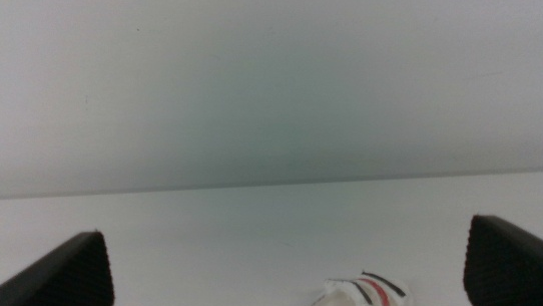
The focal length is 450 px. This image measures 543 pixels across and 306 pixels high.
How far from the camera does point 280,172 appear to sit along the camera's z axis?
693 millimetres

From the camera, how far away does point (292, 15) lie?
592 mm

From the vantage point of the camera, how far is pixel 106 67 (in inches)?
24.26

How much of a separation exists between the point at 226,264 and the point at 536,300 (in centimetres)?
39.3

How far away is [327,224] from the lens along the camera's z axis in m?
0.53

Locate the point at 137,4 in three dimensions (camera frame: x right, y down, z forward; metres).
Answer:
(-0.171, -0.190, 0.581)

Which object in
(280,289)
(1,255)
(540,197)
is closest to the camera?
(280,289)

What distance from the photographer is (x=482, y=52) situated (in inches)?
24.44

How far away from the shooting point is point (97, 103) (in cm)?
63.7

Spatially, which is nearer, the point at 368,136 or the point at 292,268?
the point at 292,268

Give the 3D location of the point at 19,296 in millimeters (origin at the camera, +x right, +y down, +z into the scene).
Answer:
(-46, 26, 83)

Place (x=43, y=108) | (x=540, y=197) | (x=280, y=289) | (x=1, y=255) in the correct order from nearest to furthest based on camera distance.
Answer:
(x=280, y=289)
(x=1, y=255)
(x=540, y=197)
(x=43, y=108)

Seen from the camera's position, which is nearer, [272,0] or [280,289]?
[280,289]

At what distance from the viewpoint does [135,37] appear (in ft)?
1.96

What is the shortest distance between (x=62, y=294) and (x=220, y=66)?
0.54 meters

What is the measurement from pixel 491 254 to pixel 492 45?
59.5cm

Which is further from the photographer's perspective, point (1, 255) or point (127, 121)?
point (127, 121)

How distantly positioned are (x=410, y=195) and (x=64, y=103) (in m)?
0.48

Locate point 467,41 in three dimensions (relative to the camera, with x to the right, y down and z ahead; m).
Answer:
(0.265, -0.150, 0.613)

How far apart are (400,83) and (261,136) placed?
210 mm

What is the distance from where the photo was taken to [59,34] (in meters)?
0.59

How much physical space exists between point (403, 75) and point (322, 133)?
0.458 ft

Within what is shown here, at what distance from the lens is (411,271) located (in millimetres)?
445
